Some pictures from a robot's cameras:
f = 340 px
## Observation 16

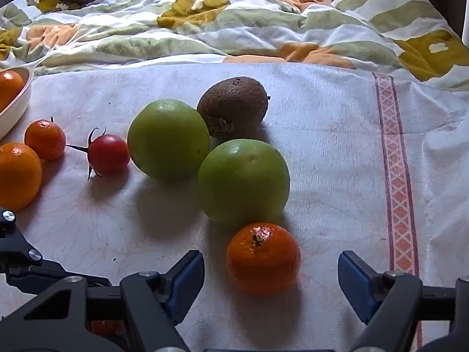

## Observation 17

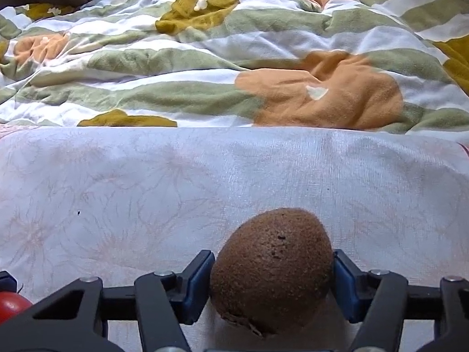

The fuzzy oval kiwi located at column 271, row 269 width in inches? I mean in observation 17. 1.7
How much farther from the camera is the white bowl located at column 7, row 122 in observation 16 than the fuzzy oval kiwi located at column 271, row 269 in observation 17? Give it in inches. 6.7
